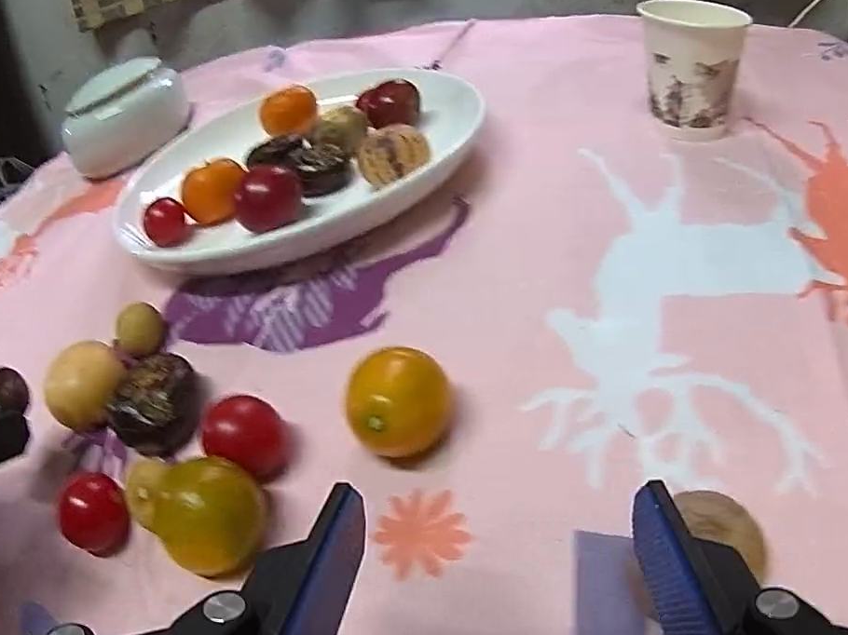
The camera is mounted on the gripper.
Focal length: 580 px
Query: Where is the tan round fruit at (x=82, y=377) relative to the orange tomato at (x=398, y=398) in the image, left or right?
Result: left
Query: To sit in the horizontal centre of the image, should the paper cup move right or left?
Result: left
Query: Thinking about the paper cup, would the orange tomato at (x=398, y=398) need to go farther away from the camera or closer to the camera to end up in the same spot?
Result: farther
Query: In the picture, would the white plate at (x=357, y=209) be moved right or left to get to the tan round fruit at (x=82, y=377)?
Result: left
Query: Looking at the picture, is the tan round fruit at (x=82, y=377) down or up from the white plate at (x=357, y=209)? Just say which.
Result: down
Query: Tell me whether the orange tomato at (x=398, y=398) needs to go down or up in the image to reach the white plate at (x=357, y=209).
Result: up
